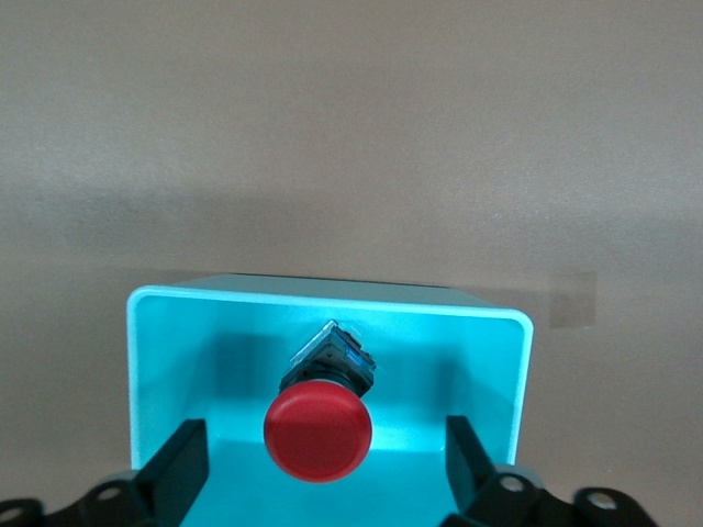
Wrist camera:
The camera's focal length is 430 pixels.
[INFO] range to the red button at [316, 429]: 15.5 cm
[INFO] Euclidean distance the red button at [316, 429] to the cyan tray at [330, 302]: 4.8 cm
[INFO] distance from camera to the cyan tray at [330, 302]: 17.0 cm
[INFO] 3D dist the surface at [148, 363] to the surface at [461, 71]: 19.1 cm
